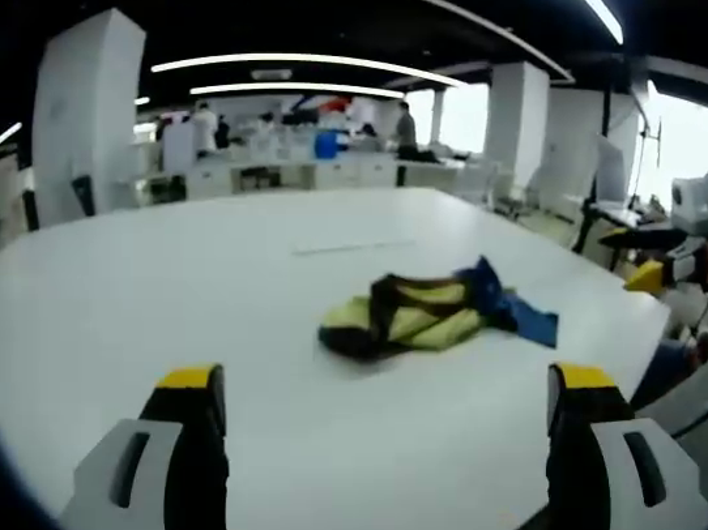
Find the distance between the spot at pixel (395,20) and the camera. Answer in centimetres. Number only. Answer: 266
Checking: how far is the spot at pixel (218,277) from my camera right now? Answer in centimetres. Number only. Answer: 48
Which is further into the scene, the spot at pixel (436,135) or the spot at pixel (564,227)? Answer: spot at pixel (436,135)
Estimate depth: the spot at pixel (504,435). Answer in centimetres. Number only. Answer: 21
